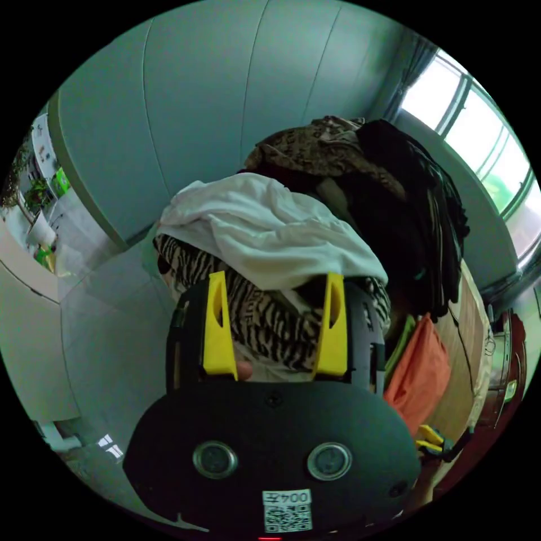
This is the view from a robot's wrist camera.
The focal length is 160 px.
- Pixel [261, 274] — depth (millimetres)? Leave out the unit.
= 328
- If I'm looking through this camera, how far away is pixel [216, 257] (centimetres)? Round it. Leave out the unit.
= 39
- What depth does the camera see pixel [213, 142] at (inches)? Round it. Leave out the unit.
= 48
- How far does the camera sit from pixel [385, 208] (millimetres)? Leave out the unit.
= 478
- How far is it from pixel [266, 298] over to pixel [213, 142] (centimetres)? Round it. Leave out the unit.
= 179
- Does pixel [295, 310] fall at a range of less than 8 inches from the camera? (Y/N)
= N
